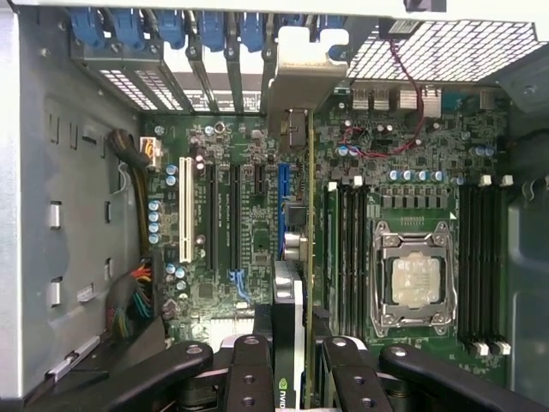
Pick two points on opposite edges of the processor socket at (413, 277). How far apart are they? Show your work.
Actual span ≈ 8.3 cm
Opposite edges: (413, 233), (413, 326)
Span in pixels = 326 − 233 = 93 px
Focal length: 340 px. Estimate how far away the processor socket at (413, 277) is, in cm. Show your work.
Depth = focal length × actual span ÷ span in pixels = 340 × 8.3 ÷ 93 = 30.3 cm
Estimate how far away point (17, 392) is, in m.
0.141
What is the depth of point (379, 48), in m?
0.208
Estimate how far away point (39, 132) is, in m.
0.154
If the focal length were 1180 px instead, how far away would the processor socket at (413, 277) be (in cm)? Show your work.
Depth = focal length × actual span ÷ span in pixels = 1180 × 8.3 ÷ 93 = 105.3 cm
